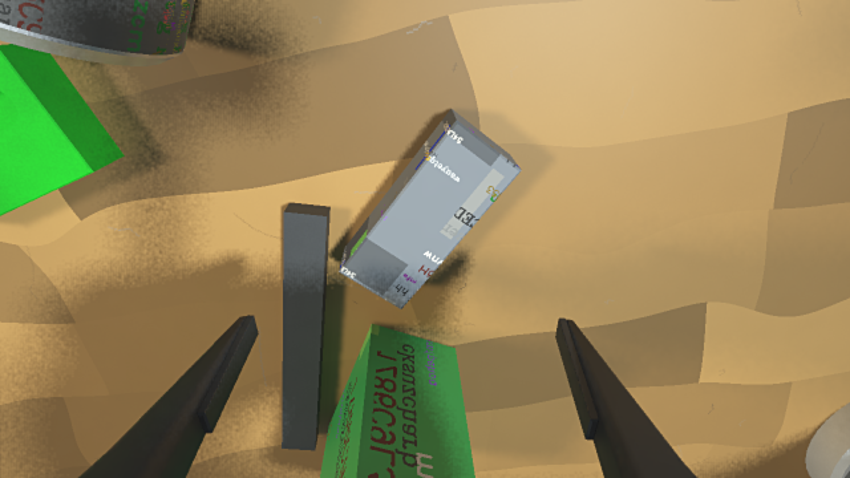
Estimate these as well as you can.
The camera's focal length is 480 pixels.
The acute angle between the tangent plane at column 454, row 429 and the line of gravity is 0°.
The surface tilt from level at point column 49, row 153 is 0°.
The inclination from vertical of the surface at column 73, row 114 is 0°.
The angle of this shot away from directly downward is 26°.
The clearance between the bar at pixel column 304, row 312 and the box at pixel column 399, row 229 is 0.7 cm.
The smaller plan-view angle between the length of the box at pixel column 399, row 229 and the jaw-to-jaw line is 52°.
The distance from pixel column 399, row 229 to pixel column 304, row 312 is 6.3 cm.
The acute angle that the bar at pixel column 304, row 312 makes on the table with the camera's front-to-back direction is 12°.
